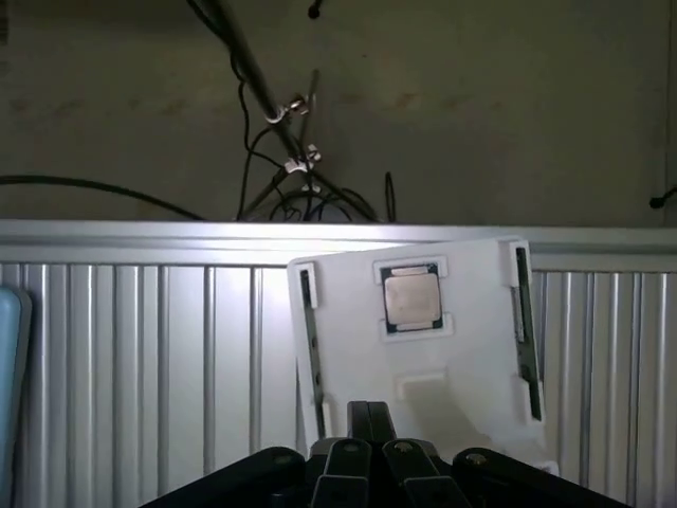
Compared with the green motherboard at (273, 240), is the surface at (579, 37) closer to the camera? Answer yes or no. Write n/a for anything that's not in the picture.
n/a
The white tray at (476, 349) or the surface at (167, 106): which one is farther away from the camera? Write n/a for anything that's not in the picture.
The farther one is the surface at (167, 106).
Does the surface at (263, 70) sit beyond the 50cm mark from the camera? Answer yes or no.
yes
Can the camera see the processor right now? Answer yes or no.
yes
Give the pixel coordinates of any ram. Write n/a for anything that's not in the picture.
(523, 328)
